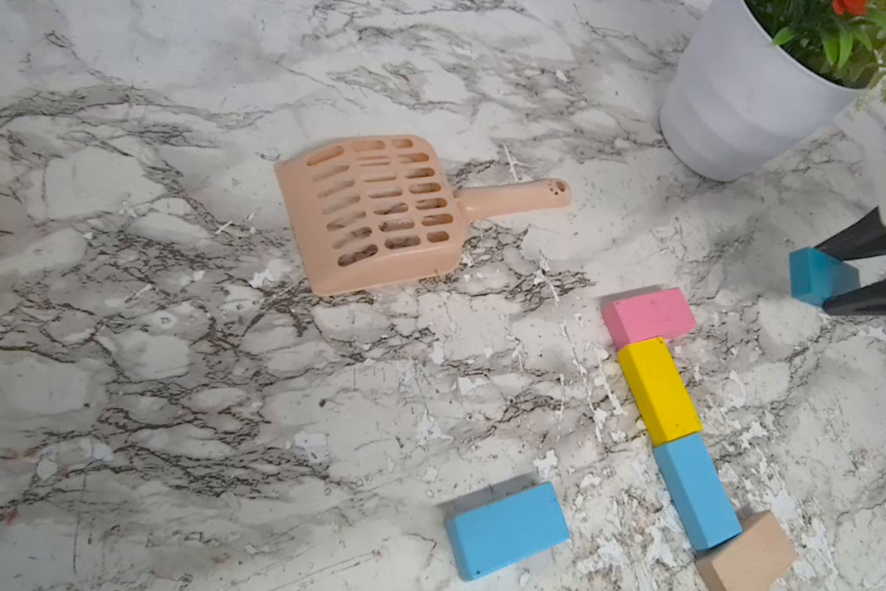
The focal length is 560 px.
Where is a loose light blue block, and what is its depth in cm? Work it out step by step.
Pixel: (507, 529)
Opposite edges: (453, 551), (562, 512)
Apparent size = sqrt((562 - 453)^2 + (551 - 512)^2) = 116 px
Real size: about 6.0 cm
Distance = focal length * real size / apparent size = 560 * 6.0 / 116 = 29.0 cm
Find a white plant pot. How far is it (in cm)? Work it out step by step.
Pixel: (738, 94)
Opposite edges: (688, 42), (795, 147)
Apparent size = sqrt((795 - 688)^2 + (147 - 42)^2) = 150 px
Real size: about 11.1 cm
Distance = focal length * real size / apparent size = 560 * 11.1 / 150 = 41.4 cm
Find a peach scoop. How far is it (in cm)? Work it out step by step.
Pixel: (376, 214)
Opposite edges: (412, 136), (441, 275)
Apparent size = sqrt((441 - 412)^2 + (275 - 136)^2) = 142 px
Real size: about 8.5 cm
Distance = focal length * real size / apparent size = 560 * 8.5 / 142 = 33.5 cm
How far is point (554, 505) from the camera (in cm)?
29.1
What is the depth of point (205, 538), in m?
0.244
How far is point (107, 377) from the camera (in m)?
0.257
